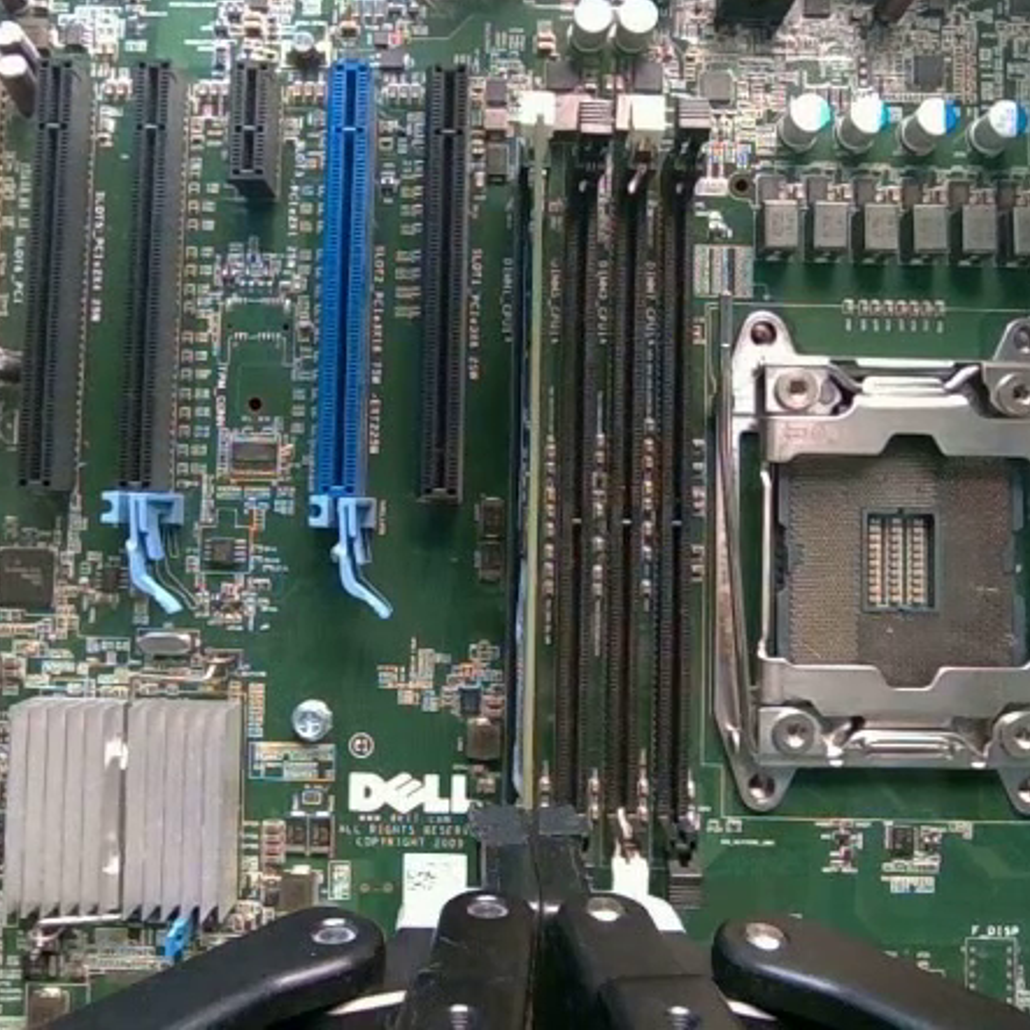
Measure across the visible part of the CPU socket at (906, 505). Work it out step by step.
Real size ≈ 8.4 cm
Edges: (901, 766), (909, 359)
Size in the image = √((909 − 901)² + (766 − 359)²) = 407 px
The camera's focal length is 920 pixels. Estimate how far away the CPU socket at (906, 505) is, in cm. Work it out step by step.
Distance from the camera = focal length × real size ÷ size in the image = 920 × 8.4 ÷ 407 = 19.0 cm
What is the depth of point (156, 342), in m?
0.19
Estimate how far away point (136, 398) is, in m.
0.19
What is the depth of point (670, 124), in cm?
19.7
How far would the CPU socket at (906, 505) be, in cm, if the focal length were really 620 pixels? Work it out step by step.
Distance from the camera = focal length × real size ÷ size in the image = 620 × 8.4 ÷ 407 = 12.8 cm
